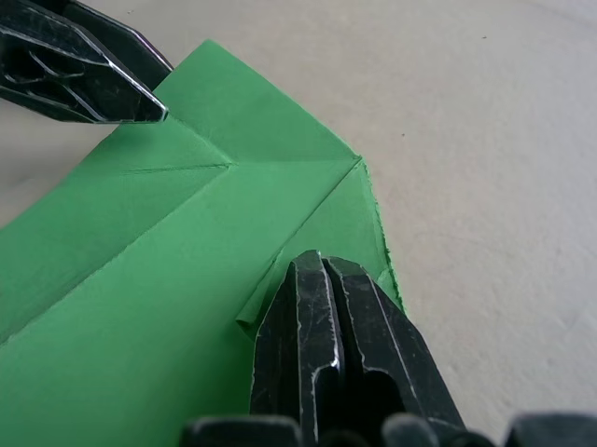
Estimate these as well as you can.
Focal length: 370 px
[request] How far is the spot at pixel [326, 120] from the spot at pixel [360, 87] (cm)?
[reply] Approximately 2.2cm
[request] How far from the camera would you say the spot at pixel [179, 140] is (cm)?
[reply] Approximately 13.3cm
[request] farther from camera: the spot at pixel [153, 212] than the spot at pixel [404, 93]? Reply YES or NO.
[reply] NO
[request] Range to the spot at pixel [326, 120] (cm)?
[reply] Approximately 13.4cm
[request] Work out how far the spot at pixel [277, 321] is from the camera's viewpoint. [cm]
[reply] Approximately 6.8cm
